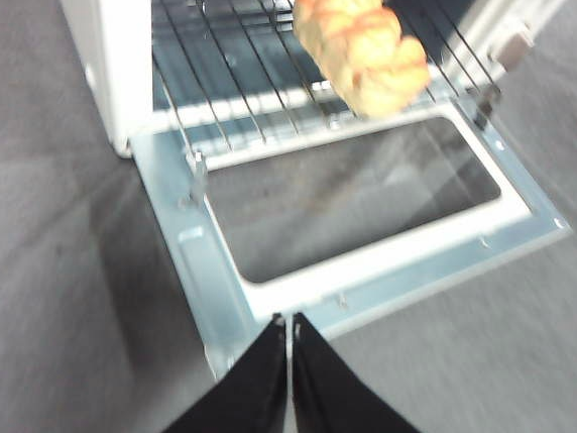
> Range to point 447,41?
0.379 meters, roughly.
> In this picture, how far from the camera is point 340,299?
It's 0.276 meters away.
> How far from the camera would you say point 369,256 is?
Approximately 0.296 meters.
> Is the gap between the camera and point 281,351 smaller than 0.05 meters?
No.
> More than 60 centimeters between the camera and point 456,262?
No.
